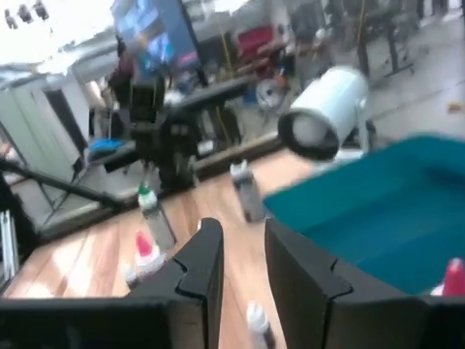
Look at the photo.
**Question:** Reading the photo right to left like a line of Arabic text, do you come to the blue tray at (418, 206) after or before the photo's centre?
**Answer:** before

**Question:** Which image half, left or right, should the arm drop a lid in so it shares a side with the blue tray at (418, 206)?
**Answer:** right

